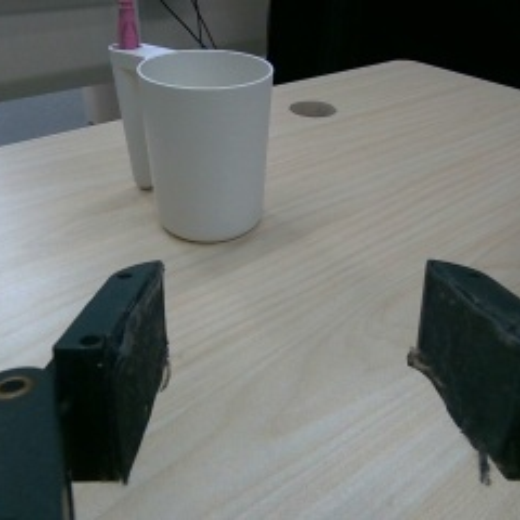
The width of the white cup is seven centimetres.
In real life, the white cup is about twelve centimetres long.
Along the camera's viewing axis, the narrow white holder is thirty centimetres out.
